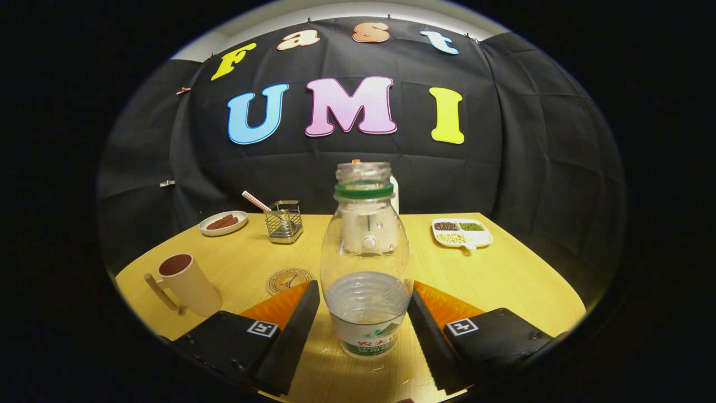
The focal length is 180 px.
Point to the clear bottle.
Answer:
(366,263)

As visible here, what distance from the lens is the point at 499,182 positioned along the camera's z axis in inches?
26.54

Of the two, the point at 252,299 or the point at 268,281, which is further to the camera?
the point at 268,281

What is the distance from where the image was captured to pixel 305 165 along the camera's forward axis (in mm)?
647

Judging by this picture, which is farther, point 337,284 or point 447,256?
point 447,256

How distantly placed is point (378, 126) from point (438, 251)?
520mm

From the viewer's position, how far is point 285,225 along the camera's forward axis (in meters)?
0.426

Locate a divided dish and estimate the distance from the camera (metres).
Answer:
(462,232), 0.404 metres

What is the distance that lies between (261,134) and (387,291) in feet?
2.575

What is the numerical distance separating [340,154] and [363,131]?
129 millimetres

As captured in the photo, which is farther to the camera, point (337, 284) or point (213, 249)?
point (213, 249)

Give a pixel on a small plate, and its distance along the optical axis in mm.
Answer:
(224, 223), 518 mm

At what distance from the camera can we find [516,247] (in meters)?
0.310

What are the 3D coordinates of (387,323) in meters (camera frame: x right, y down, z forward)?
(0.017, 0.089, 0.100)

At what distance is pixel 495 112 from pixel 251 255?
1.106 meters

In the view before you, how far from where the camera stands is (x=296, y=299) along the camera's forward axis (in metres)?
0.111

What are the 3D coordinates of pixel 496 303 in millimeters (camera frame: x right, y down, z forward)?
(200, 162, 181)

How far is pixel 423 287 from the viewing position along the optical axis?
0.409 feet

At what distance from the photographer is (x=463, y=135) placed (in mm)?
609

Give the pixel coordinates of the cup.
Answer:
[187, 285]

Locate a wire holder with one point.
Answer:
(284,222)

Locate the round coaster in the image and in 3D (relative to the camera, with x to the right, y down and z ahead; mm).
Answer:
[288,280], at (-120, 132, 259)

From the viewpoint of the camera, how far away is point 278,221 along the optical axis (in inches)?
17.23
